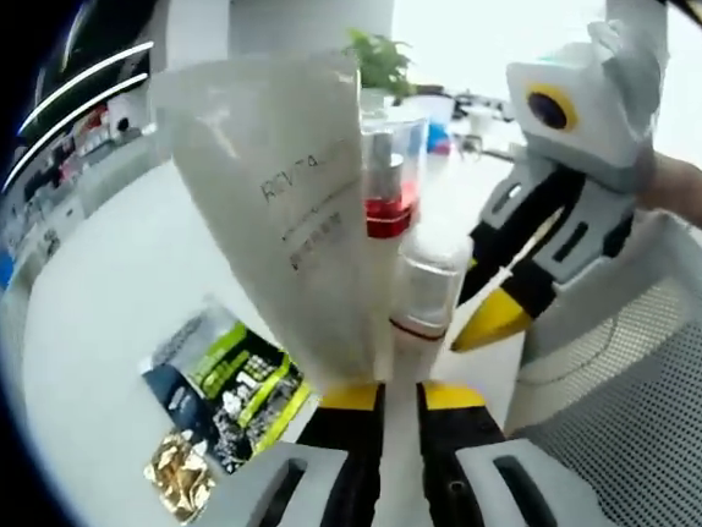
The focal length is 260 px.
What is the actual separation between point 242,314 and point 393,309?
0.564 ft

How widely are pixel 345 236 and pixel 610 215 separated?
12.1 cm

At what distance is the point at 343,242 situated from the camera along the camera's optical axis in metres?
0.075

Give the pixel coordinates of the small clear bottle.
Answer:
(426, 292)

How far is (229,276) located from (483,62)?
2.180 meters

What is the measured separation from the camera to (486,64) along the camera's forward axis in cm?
133.9

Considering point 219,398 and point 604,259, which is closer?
point 604,259

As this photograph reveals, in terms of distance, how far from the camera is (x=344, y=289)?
8.1cm

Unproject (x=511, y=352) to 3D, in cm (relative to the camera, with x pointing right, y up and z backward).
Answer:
(13.2, -7.5, -17.8)

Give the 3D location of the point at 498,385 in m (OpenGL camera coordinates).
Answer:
(0.109, -0.094, -0.159)

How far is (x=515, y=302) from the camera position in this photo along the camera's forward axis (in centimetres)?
10.7

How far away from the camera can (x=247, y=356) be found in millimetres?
192

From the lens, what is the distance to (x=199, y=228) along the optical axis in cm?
35.3

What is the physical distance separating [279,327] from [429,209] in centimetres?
32.2

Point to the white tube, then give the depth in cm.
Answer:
[288,203], 5.4 cm

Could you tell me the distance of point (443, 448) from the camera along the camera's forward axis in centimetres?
5.5

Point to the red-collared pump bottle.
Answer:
[389, 188]

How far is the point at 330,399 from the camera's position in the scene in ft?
0.297

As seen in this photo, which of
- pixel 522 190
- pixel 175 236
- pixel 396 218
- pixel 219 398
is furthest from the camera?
pixel 175 236

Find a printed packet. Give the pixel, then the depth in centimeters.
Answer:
(226,386), 17.2 centimeters

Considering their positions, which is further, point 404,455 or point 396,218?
point 404,455

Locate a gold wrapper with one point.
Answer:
(179, 476)
